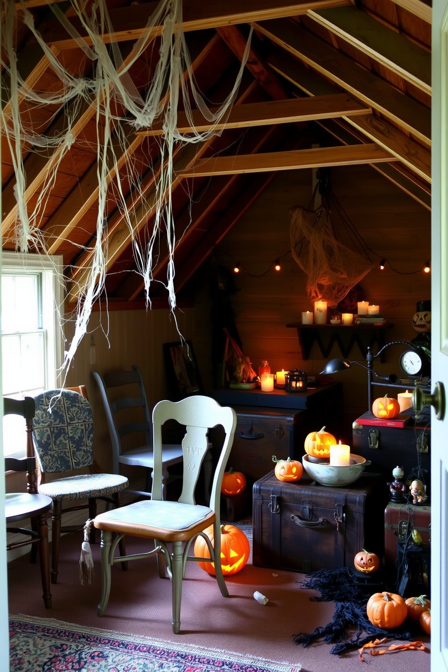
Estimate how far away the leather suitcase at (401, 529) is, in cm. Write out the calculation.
Edges: (394, 503), (394, 568)
True span ≈ 30.0 cm
Span in the image = 568 − 503 = 65 px
Focal length ≈ 650 px
Depth = focal length × true span / span in the image = 650 × 30.0 / 65 = 300.0 cm
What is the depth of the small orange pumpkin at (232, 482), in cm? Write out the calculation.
Edges: (231, 468), (231, 495)
True span ≈ 17.5 cm
Span in the image = 495 − 468 = 27 px
Depth = focal length × true span / span in the image = 650 × 17.5 / 27 = 421.3 cm
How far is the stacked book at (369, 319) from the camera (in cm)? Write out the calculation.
Edges: (354, 319), (385, 320)
True span ≈ 23.9 cm
Span in the image = √((385 − 354)² + (320 − 319)²) = 31 px
Depth = focal length × true span / span in the image = 650 × 23.9 / 31 = 501.1 cm
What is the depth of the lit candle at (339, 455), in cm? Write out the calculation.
Edges: (340, 441), (340, 466)
True span ≈ 13.0 cm
Span in the image = 466 − 441 = 25 px
Depth = focal length × true span / span in the image = 650 × 13.0 / 25 = 338.0 cm
